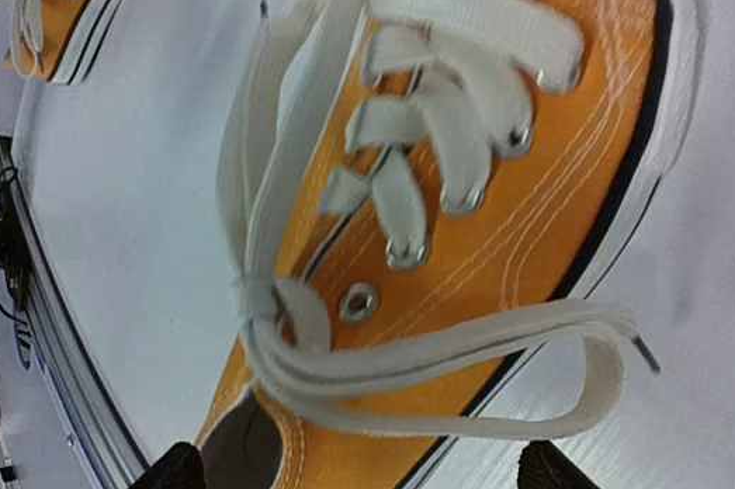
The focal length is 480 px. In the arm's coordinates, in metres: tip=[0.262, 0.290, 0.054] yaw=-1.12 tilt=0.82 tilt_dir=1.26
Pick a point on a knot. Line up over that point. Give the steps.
Knot: pixel (260, 300)
Going straight down, the gripper lands at: (416, 438)
Gap right in the picture ≈ -0.014 m
Gap up in the picture ≈ 0.036 m
Picture right, in the arm's axes = (cos(yaw), sin(yaw)) = (cos(-1.12), sin(-1.12)) = (0.436, -0.900)
Picture up, in the arm's axes = (-sin(yaw), cos(yaw)) = (0.900, 0.436)
Move = gap right · picture right + gap up · picture up = -0.014 · (0.436, -0.900) + 0.036 · (0.900, 0.436) = (0.026, 0.028) m
Goal = tip + move = (0.262, 0.290) + (0.026, 0.028) = (0.288, 0.318) m
Distance to move = √(0.026² + 0.028²) = 0.038 m
Lined up already (within 0.02 m)? 0.038 ≥ 0.02, so no
